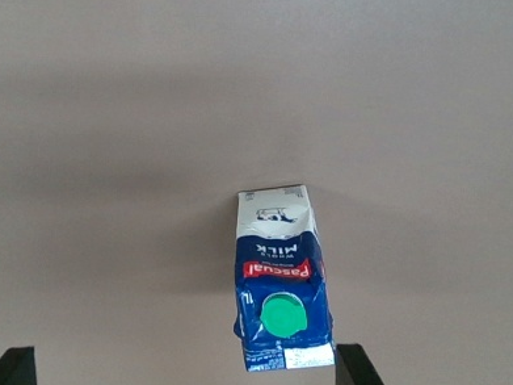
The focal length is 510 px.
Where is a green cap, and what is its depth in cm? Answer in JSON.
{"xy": [282, 312], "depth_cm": 38.0}
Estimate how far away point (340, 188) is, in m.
0.558
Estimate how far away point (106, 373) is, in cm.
64.5
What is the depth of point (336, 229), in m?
0.573
